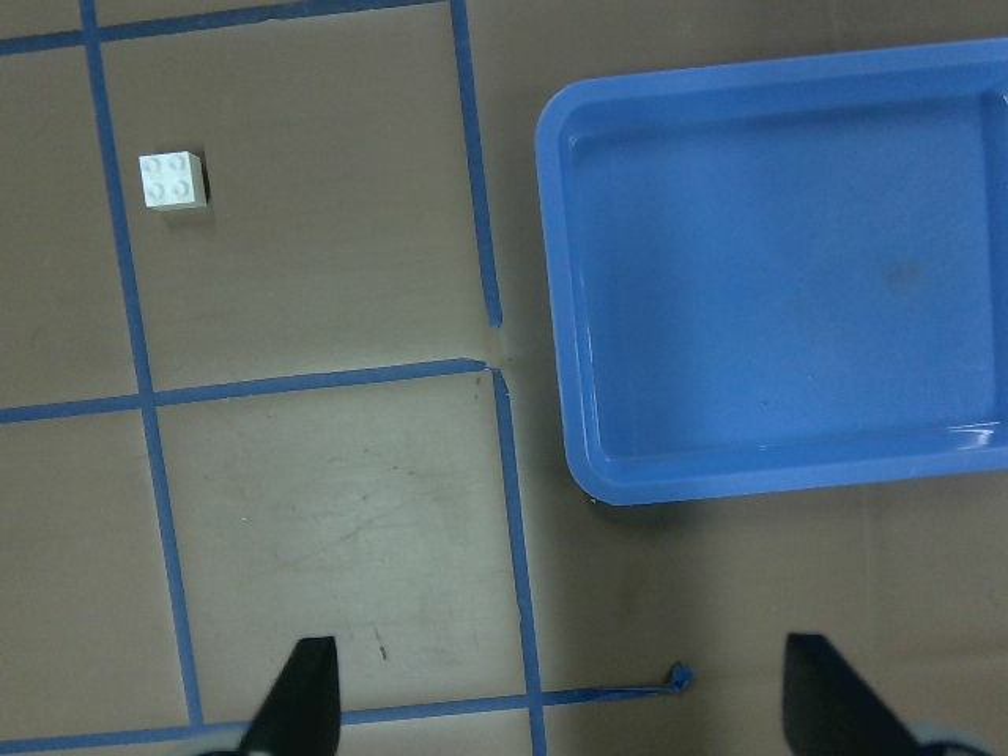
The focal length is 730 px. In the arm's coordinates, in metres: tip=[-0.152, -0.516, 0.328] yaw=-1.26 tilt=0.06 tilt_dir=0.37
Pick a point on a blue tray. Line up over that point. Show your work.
Blue tray: at (778, 232)
Going straight down, the gripper lands at: (532, 440)
Error right in the image: about 0.165 m
Error up in the image: about 0.134 m
Image right, in the arm's axes = (cos(yaw), sin(yaw)) = (cos(-1.26), sin(-1.26)) = (0.306, -0.952)
Image up, in the arm's axes = (-sin(yaw), cos(yaw)) = (0.952, 0.306)
Move = error right * image right + error up * image up = 0.165 * (0.306, -0.952) + 0.134 * (0.952, 0.306) = (0.178, -0.116) m
New position = tip + move = (-0.152, -0.516) + (0.178, -0.116) = (0.026, -0.632) m
Distance to move = sqrt(0.178^2 + (-0.116)^2) = 0.212 m
Lined up before the move (within 0.02 m)? 0.212 >= 0.02, so no
